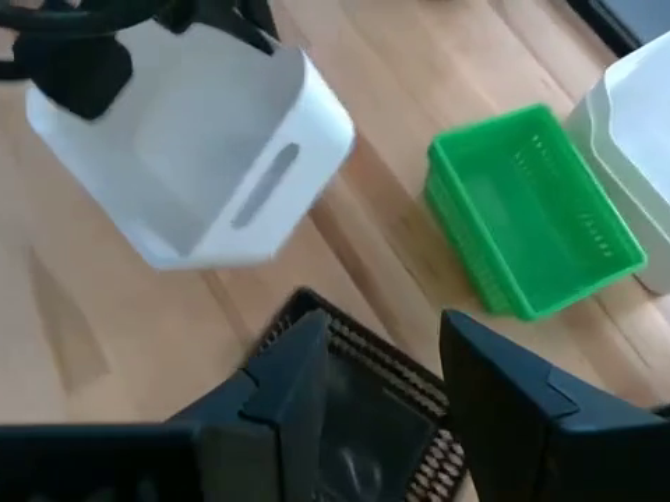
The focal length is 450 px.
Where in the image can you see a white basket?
(191, 154)

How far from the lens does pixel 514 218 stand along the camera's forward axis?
15.75 inches

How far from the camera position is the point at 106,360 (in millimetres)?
317

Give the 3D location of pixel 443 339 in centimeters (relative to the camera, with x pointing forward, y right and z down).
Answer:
(10.2, 2.5, 2.0)

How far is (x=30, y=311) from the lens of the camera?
321mm

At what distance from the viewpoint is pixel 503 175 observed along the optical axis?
0.410 meters

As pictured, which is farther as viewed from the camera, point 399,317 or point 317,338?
point 399,317

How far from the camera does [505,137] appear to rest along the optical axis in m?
0.387

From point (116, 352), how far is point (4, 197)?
0.150m

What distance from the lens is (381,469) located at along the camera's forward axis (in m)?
0.321

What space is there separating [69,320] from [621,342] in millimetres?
444

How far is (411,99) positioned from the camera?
0.436 metres

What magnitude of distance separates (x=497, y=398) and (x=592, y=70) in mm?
536

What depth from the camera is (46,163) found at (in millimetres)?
359

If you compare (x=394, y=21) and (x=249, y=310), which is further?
(x=394, y=21)

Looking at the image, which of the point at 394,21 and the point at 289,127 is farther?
the point at 394,21

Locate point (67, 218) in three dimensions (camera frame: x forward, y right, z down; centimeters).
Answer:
(34.7, -20.4, -2.5)

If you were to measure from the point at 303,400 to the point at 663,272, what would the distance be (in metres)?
0.428
